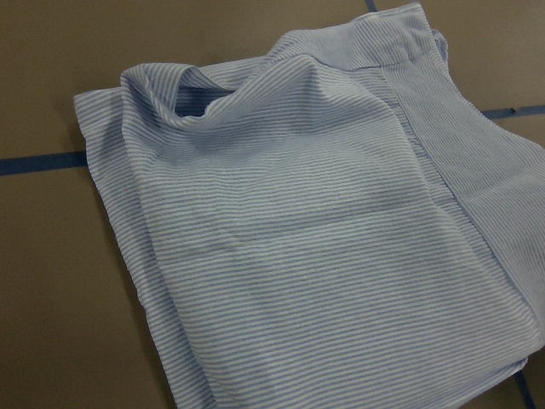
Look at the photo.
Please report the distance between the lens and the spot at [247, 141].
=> 25.5 cm
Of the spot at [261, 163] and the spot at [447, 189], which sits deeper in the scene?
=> The spot at [447, 189]
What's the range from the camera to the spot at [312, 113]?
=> 27.1 cm
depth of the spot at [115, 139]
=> 23.9 cm
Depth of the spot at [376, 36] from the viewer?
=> 32.4 cm
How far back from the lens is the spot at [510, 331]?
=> 26.5 cm
